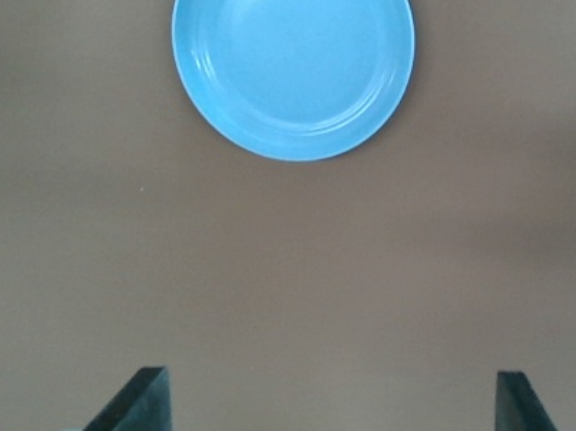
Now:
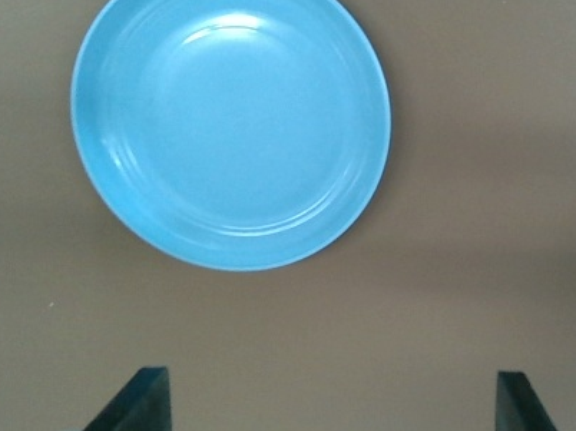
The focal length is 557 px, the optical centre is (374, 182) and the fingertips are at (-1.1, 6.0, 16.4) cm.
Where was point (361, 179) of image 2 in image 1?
[389, 92]
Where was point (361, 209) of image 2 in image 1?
[388, 117]
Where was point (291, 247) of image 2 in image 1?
[332, 144]
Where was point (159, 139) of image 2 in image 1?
[234, 56]
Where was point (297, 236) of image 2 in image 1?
[337, 136]
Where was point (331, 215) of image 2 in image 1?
[365, 119]
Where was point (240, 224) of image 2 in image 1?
[293, 126]
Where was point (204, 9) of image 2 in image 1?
out of view
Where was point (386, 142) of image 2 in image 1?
[410, 64]
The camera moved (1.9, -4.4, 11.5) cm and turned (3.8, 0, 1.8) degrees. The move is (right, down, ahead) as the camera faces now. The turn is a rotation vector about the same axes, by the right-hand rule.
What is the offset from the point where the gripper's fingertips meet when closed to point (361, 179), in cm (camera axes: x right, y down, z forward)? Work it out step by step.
Match in image 1: (389, 92)
Lens distortion: small
Without the rotation = (389, 92) rotated by (-3.8, 0, -1.8) degrees = (387, 129)
Parallax in y = 129 − 179 = -50 px
Pixels from centre = 129 − 182 = -53 px
Depth = (focal length × move down − pixels from centre × move ahead) ÷ parallax = (557 × (-4.4) − (-53) × 11.5) ÷ (-50) = (-2450.8 − (-609.5)) ÷ (-50) = -1841.3 ÷ (-50) = 36.8 cm
Right of the camera = (x − centre x) × depth ÷ focal length = (361 − 374) × 36.8 ÷ 557 = -0.9 cm
Down from the camera = (y − centre y) × depth ÷ focal length = (179 − 182) × 36.8 ÷ 557 = -0.2 cm
From the fingertips = (right, down, depth) − fingertips = (-0.9, -0.2, 36.8) − (-1.1, 6.0, 16.4) = (0.2, -6.2, 20.4) cm
Would the fingertips close on that exact spot? no
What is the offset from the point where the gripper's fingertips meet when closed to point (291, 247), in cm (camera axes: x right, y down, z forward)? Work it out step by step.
Match in image 1: (332, 144)
Lens distortion: small
Without the rotation = (332, 144) rotated by (-3.8, 0, -1.8) degrees = (332, 182)
Parallax in y = 182 − 247 = -65 px
Pixels from centre = 182 − 182 = 0 px
Depth = (focal length × move down − pixels from centre × move ahead) ÷ parallax = (557 × (-4.4) − 0 × 11.5) ÷ (-65) = (-2450.8 − 0) ÷ (-65) = -2450.8 ÷ (-65) = 37.7 cm
Right of the camera = (x − centre x) × depth ÷ focal length = (291 − 374) × 37.7 ÷ 557 = -5.6 cm
Down from the camera = (y − centre y) × depth ÷ focal length = (247 − 182) × 37.7 ÷ 557 = 4.4 cm
From the fingertips = (right, down, depth) − fingertips = (-5.6, 4.4, 37.7) − (-1.1, 6.0, 16.4) = (-4.5, -1.6, 21.3) cm
Would the fingertips close on that exact spot? no
